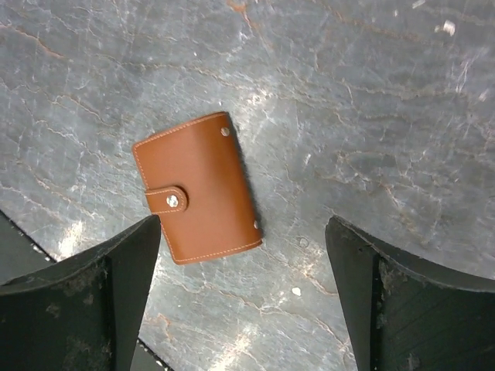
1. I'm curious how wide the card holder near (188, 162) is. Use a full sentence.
The breadth of the card holder near (188, 162) is about 0.082 m.
